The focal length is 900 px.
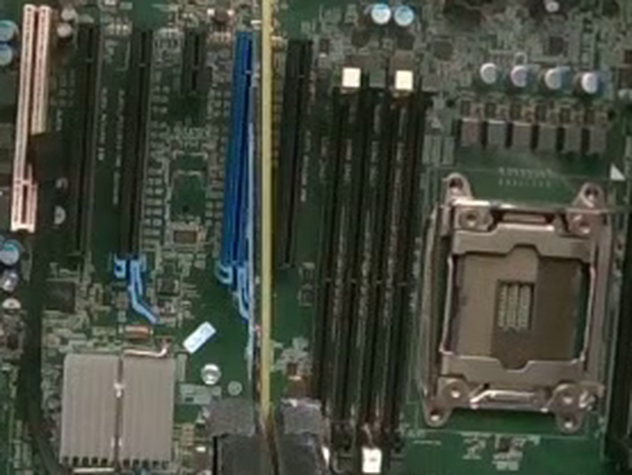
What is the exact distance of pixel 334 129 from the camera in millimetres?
359

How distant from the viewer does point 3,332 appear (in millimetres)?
351

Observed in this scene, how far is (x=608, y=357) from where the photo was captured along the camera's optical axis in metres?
0.393

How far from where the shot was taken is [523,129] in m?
0.367

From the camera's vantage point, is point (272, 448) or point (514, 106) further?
point (514, 106)

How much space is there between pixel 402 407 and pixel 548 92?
0.461 ft

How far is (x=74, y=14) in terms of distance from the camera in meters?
0.328

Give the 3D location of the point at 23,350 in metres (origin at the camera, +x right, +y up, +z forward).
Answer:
(-0.115, -0.045, 0.349)

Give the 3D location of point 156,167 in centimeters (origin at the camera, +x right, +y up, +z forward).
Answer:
(-6.4, 2.8, 35.2)

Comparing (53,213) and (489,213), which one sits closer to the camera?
(53,213)

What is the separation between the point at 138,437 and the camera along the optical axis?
35.7 centimetres

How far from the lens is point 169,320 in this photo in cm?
36.2

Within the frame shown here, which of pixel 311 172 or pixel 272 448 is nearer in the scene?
pixel 272 448

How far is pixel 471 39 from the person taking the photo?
14.37 inches

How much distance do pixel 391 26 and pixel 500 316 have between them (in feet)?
0.411

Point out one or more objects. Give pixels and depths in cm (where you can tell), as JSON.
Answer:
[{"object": "ram", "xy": [263, 186]}, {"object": "CPU socket", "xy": [519, 304], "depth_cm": 38.1}]

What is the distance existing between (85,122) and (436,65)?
14.2 cm

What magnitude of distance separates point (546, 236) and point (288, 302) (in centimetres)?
10.7
